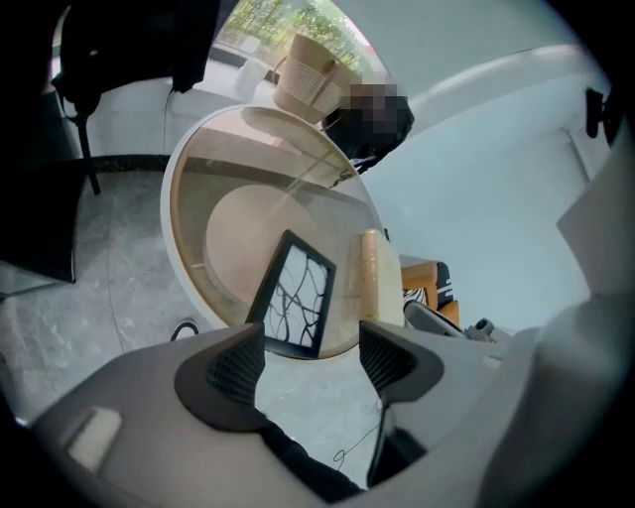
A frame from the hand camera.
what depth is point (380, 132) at 46.3 cm.
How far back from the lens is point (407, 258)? 169.9 cm.
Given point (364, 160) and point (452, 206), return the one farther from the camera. Point (452, 206).
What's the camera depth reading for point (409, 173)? 108.0 cm.
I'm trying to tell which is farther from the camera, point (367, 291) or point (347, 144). Point (347, 144).
